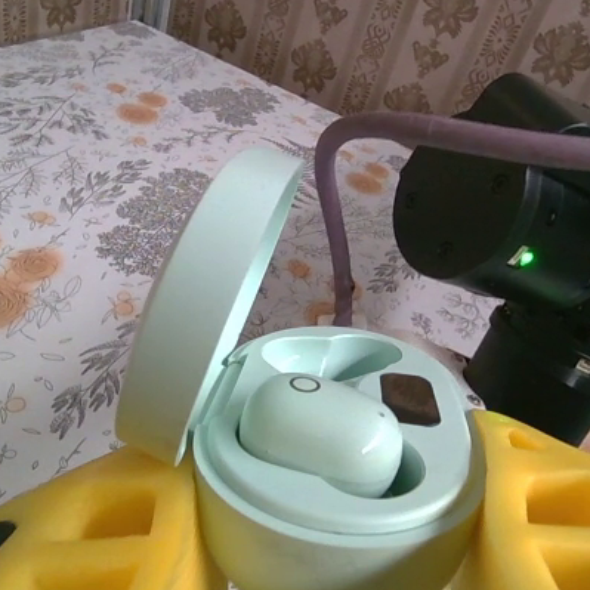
**If a scanner bar swept this photo starting at its right side, which would it pass over later, the lid or the earbud @ 315,425?
(1) the lid
(2) the earbud**
1

**Shifting my gaze from the lid to the earbud @ 315,425 in this shot, do my eyes move left or right?
(1) left
(2) right**
2

